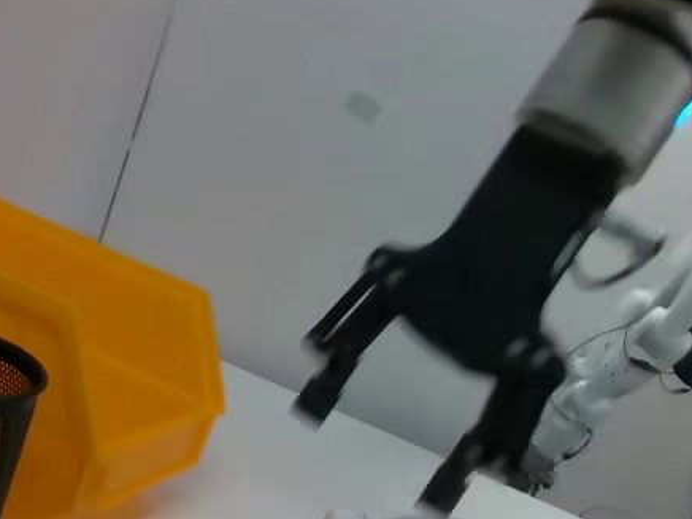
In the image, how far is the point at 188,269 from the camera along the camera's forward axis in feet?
3.03

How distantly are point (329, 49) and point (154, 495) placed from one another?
0.47 meters

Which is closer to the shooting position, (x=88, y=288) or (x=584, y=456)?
(x=88, y=288)

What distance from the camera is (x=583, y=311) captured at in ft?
8.05

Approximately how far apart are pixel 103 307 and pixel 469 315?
26.0 cm

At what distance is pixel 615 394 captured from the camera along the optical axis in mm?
1956

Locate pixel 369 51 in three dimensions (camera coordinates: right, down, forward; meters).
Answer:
(0.020, -0.187, 0.876)

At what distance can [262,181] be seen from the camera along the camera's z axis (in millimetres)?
904

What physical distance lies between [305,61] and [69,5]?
23.3 cm

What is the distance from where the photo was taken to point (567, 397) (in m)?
2.03

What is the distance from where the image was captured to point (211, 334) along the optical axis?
568 mm

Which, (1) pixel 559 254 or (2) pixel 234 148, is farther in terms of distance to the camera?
(2) pixel 234 148

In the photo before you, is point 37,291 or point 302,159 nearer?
point 37,291

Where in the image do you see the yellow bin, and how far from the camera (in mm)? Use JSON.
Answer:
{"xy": [80, 348], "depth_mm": 432}

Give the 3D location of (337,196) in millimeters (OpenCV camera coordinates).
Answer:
(-8, -59, 894)

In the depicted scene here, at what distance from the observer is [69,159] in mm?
819

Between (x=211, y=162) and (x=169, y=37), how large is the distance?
123 millimetres

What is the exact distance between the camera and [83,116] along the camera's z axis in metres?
0.81
